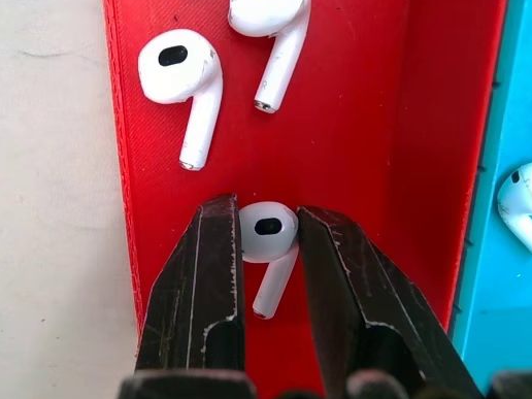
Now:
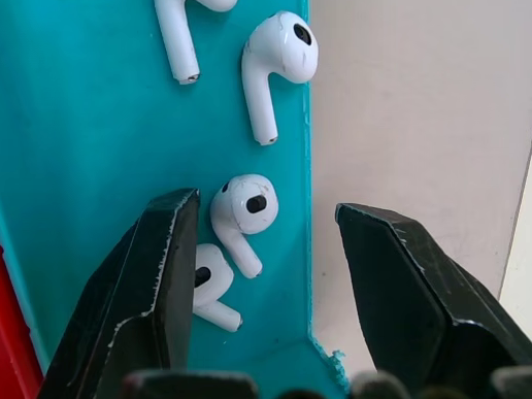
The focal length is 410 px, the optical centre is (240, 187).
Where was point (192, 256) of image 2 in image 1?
on the gripper
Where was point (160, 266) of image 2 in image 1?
on the gripper
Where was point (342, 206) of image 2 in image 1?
on the gripper
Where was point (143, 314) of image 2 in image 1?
on the gripper
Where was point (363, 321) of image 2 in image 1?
on the gripper
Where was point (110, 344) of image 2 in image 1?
on the gripper
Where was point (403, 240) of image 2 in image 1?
on the gripper
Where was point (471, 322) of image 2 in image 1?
on the gripper
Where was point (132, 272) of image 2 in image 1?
on the gripper
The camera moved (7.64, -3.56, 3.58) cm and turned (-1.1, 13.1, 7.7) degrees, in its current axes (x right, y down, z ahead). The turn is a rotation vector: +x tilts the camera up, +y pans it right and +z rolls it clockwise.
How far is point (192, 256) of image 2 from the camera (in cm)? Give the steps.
Match in image 1: it moves with the camera, so can't triangulate
Depth by eye ≈ 8.6 cm
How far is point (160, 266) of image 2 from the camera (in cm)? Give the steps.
Match in image 1: it moves with the camera, so can't triangulate
Depth by eye ≈ 6.6 cm
